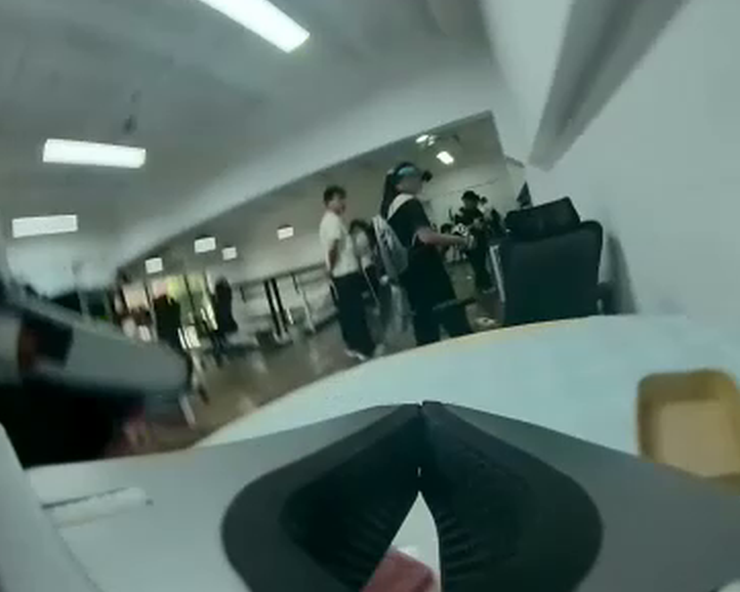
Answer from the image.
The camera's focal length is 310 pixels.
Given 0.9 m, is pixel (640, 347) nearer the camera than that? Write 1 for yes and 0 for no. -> 1
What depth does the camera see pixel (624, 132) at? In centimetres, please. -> 75.0 cm
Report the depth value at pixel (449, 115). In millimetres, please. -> 2891 mm
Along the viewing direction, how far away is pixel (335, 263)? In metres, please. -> 2.956 m
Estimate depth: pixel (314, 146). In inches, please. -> 142.2 in
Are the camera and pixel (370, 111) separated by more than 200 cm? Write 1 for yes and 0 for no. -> 1
